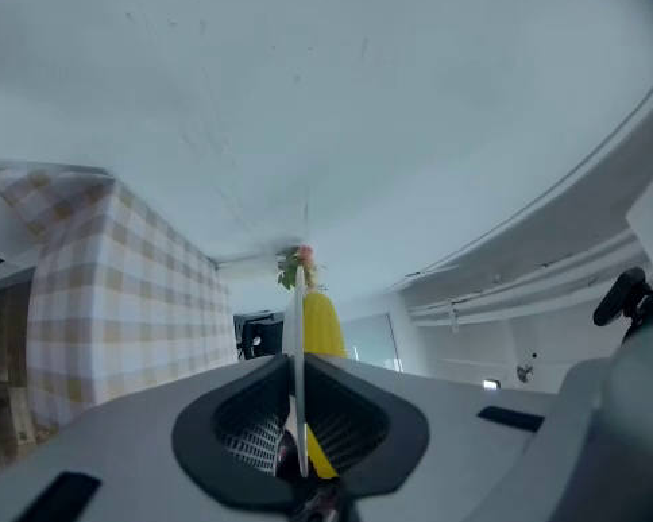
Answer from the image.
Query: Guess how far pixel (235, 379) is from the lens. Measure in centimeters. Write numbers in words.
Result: Seven centimetres.
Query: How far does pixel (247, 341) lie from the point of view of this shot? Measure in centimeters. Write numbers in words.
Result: Two hundred eight centimetres.
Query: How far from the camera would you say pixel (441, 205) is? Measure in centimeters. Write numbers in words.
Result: Sixty-one centimetres.
